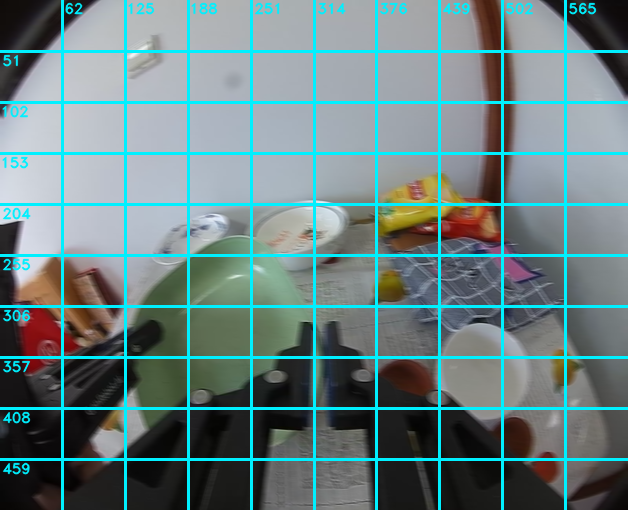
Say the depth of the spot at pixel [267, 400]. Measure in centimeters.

~6.5 centimeters

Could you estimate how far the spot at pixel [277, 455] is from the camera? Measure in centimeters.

~21.6 centimeters

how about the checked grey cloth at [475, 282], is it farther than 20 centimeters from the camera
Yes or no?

Yes

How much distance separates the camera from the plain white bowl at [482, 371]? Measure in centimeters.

~23.6 centimeters

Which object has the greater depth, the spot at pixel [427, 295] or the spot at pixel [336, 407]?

The spot at pixel [427, 295]

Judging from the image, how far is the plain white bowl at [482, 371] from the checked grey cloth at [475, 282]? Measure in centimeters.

~14.9 centimeters

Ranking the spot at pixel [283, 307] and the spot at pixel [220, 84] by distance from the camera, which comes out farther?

The spot at pixel [220, 84]

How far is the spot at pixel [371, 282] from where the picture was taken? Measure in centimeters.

~40.2 centimeters

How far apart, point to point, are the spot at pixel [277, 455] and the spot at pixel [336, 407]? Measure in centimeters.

~23.6 centimeters

